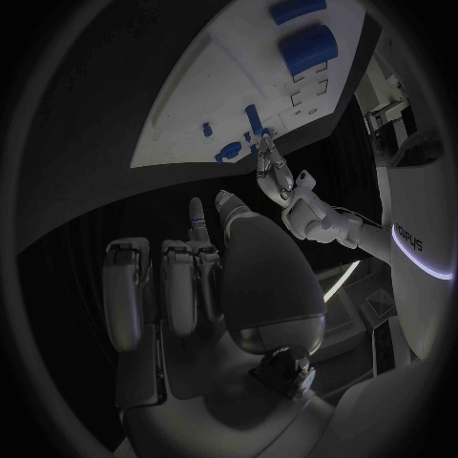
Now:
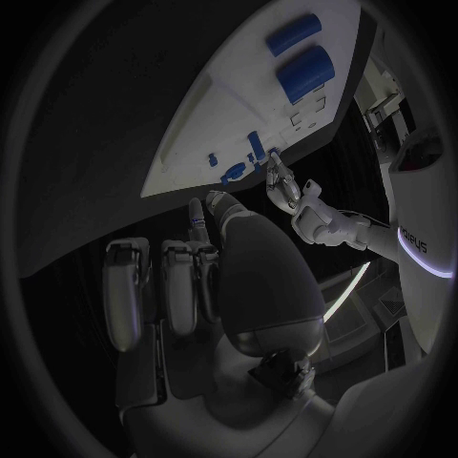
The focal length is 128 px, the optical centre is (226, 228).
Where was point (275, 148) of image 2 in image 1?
[272, 130]
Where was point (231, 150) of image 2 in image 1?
[227, 123]
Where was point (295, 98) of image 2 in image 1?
[297, 71]
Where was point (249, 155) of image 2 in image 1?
[246, 134]
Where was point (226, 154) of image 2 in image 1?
[222, 126]
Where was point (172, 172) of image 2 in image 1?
[164, 141]
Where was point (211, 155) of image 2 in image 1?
[206, 124]
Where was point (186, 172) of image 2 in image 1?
[179, 143]
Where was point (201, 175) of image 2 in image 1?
[195, 149]
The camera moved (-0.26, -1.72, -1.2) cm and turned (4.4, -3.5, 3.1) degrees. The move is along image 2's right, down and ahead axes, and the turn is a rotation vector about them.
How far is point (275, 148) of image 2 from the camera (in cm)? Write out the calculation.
In image 1: (272, 130)
Lens distortion: too large to triangulate
Estimated depth ≈ 31.0 cm
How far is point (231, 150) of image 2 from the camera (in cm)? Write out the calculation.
In image 1: (227, 123)
Lens distortion: too large to triangulate
Estimated depth ≈ 21.5 cm
